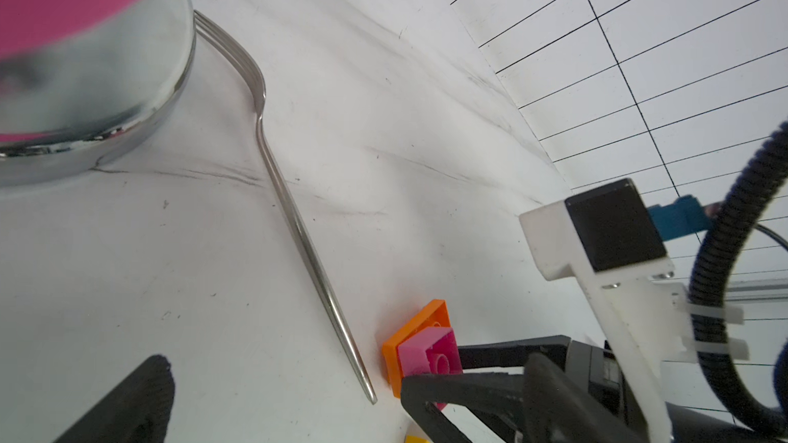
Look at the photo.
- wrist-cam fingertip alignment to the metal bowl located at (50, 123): left by 0.100 m, up by 0.050 m
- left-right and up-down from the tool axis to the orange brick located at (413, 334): right by 0.042 m, down by 0.090 m
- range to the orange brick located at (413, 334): 0.213 m
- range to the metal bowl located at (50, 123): 0.117 m
